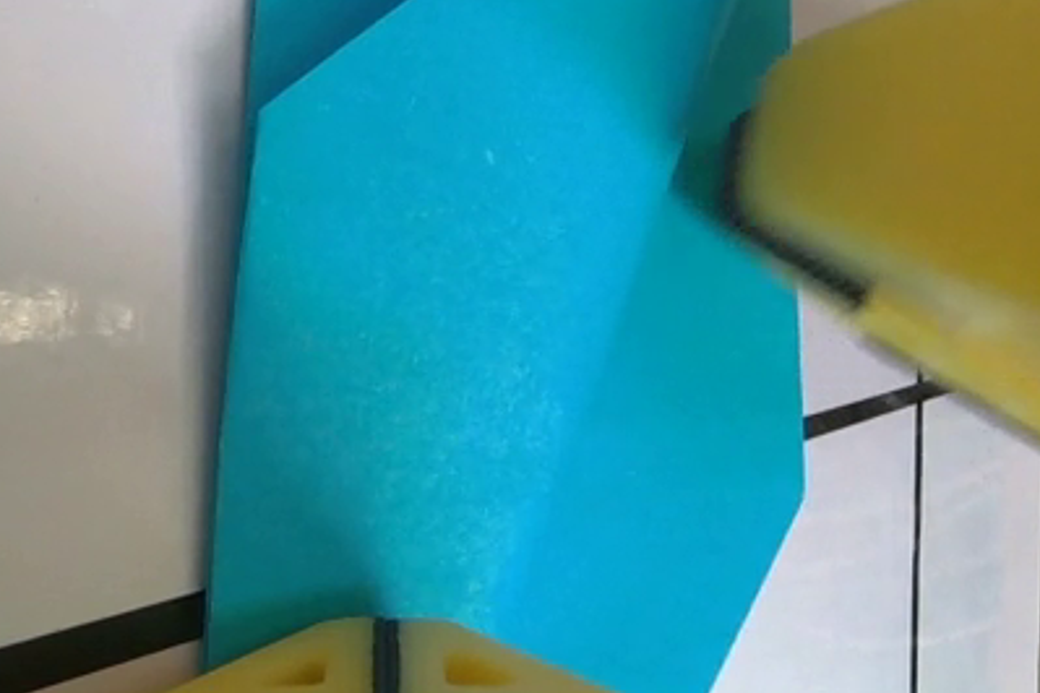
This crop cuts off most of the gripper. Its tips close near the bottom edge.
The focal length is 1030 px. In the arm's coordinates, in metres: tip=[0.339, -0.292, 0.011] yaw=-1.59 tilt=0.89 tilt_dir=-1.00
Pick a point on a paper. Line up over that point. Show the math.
Paper: at (512, 394)
Going straight down, the gripper lands at: (346, 655)
Offset right in the image ~ 0.015 m
Offset up in the image ~ 0.024 m
Image right, in the arm's axes = (cos(yaw), sin(yaw)) = (cos(-1.59), sin(-1.59)) = (-0.019, -1.000)
Image up, in the arm's axes = (-sin(yaw), cos(yaw)) = (1.000, -0.019)
Move = offset right * image right + offset up * image up = 0.015 * (-0.019, -1.000) + 0.024 * (1.000, -0.019) = (0.024, -0.015) m
New position = tip + move = (0.339, -0.292) + (0.024, -0.015) = (0.363, -0.307) m
Length of the move = sqrt(0.024**2 + (-0.015)**2) = 0.028 m
Lined up before the move (within 0.02 m)? 0.028 >= 0.02, so no
